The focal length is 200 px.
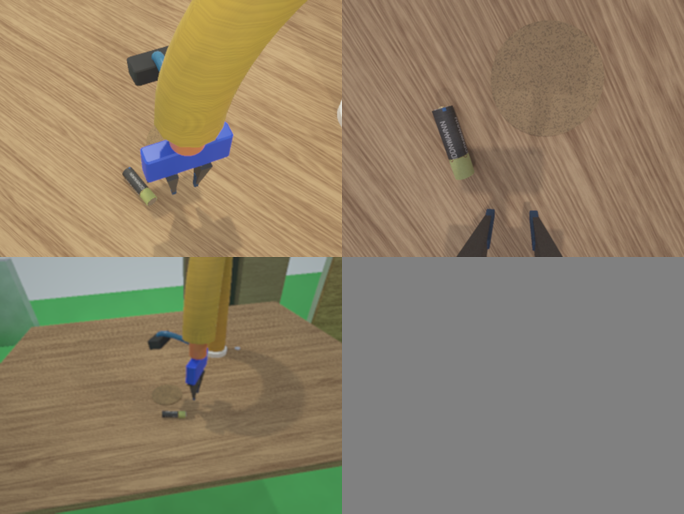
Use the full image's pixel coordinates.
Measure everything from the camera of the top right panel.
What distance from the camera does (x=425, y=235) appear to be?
8.48 inches

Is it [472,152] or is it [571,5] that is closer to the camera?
[571,5]

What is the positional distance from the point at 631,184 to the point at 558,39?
0.482 feet

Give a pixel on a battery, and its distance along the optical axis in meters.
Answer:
(453, 142), 0.173 meters

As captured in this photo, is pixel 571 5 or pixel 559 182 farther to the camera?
pixel 559 182

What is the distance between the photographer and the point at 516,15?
166 mm

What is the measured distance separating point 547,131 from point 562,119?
1.7 cm

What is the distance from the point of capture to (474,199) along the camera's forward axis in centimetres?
20.3

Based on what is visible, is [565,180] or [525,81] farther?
[565,180]

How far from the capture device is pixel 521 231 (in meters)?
0.207

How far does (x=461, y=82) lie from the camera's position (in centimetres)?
18.0

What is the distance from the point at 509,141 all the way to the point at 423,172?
0.302 feet

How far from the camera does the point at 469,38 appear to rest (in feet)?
0.565

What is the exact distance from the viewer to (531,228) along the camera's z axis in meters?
0.136

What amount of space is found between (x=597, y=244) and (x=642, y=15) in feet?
0.694

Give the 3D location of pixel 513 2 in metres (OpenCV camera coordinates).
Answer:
(0.001, -0.103, 0.164)

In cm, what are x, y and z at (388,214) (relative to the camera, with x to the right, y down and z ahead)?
(-13.1, 9.0, 21.3)

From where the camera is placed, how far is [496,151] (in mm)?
191
